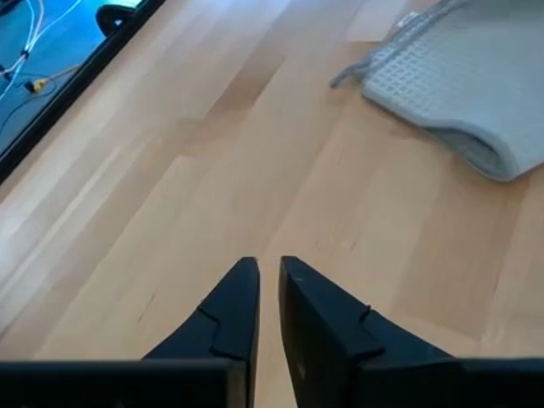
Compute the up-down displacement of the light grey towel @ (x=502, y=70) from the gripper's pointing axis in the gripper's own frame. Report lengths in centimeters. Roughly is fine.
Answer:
up by 5 cm
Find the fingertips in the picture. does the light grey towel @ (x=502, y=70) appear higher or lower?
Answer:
higher
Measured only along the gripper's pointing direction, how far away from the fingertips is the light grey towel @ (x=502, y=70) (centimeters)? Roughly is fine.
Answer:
approximately 24 cm
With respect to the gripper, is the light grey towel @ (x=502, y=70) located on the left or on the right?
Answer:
right
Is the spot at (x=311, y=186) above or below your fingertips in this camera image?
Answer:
above
